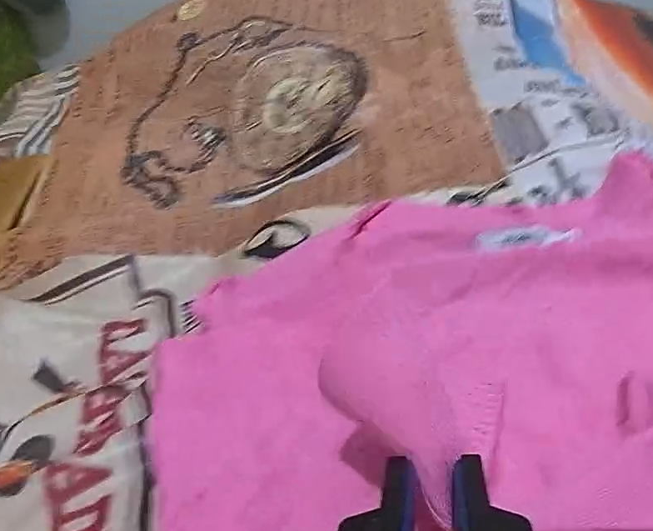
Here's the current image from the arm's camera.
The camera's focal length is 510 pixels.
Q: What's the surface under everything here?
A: A patterned printed cloth
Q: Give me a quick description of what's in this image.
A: A black two-fingered gripper is holding up a fold of a pink garment that lies on a printed fabric with a pocket watch picture and red lettering.
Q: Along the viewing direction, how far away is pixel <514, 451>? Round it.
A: Approximately 16 cm
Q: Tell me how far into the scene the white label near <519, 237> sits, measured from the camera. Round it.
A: Approximately 24 cm
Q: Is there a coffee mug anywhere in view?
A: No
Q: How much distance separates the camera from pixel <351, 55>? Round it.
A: Approximately 43 cm
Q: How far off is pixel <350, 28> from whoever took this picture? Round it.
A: Approximately 47 cm
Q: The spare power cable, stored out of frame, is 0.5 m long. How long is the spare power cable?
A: 0.5 m
